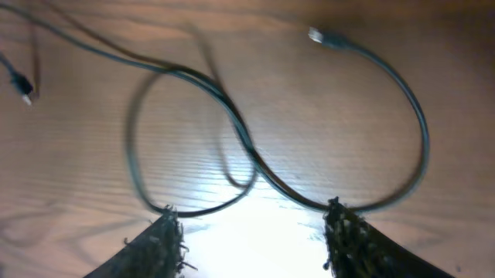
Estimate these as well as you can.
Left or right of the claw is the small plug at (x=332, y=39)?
right
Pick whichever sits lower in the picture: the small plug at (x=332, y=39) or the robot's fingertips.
the robot's fingertips
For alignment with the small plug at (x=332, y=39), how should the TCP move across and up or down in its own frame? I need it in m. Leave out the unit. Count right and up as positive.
(0.071, 0.059)
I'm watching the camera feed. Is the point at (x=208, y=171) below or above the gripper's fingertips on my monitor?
above
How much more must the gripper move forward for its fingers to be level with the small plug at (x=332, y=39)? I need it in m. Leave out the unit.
0.148
